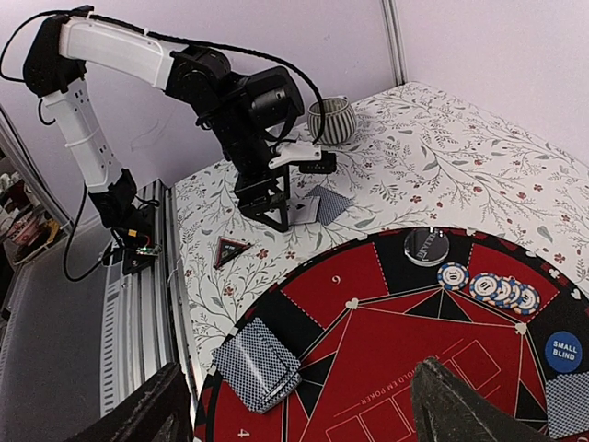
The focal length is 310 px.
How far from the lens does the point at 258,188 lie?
424 millimetres

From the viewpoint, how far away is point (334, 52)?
2.401ft

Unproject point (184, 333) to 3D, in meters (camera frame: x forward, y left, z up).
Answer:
(0.397, 0.155, -0.159)

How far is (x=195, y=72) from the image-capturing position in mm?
326

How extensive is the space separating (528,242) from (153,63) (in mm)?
532

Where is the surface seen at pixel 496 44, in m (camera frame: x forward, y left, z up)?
(0.468, -0.398, 0.346)

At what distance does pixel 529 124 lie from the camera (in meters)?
0.488

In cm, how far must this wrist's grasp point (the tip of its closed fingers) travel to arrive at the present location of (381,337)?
25.7

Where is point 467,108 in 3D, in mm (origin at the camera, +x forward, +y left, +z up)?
(610, -391, 252)

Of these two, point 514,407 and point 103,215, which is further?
point 103,215

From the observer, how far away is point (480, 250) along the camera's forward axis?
0.356 metres

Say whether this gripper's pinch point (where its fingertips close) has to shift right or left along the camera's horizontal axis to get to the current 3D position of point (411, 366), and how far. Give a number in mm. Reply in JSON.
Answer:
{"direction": "right", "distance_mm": 119}

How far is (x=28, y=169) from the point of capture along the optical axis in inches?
22.76

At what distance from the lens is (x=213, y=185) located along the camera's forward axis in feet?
2.138

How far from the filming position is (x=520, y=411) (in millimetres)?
209

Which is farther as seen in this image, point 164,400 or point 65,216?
point 65,216

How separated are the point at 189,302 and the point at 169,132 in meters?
0.460

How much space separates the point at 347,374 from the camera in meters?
0.301

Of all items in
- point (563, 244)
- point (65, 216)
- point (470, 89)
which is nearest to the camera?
point (563, 244)

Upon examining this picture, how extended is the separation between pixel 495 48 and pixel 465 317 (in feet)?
1.722

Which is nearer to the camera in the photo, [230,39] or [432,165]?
[432,165]

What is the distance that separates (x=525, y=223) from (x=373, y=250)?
0.753ft

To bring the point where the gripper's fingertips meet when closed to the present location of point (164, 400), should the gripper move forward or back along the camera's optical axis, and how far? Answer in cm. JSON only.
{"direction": "back", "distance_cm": 1.8}

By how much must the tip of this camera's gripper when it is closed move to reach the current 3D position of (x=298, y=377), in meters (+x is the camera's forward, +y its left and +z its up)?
(0.204, -0.001, -0.111)

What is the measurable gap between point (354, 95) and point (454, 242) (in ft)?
1.909

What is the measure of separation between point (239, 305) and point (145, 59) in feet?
1.119

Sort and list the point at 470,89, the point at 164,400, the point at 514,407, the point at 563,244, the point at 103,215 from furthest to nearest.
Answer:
the point at 470,89 → the point at 103,215 → the point at 563,244 → the point at 514,407 → the point at 164,400
